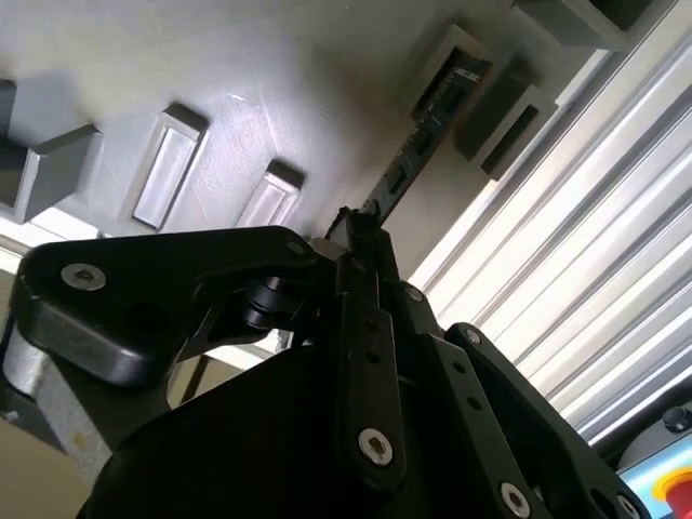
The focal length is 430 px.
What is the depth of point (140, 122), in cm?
18.1
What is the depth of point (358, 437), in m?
0.063
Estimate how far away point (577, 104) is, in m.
0.186
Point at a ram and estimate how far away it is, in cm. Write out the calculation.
Pixel: (433, 108)
Edges: (375, 202), (472, 58)
Size in the image = sqrt((472 - 375)**2 + (202 - 58)**2) = 174 px
Physical size ~ 6.0 cm
Depth = focal length * physical size / size in the image = 430 * 6.0 / 174 = 14.8 cm
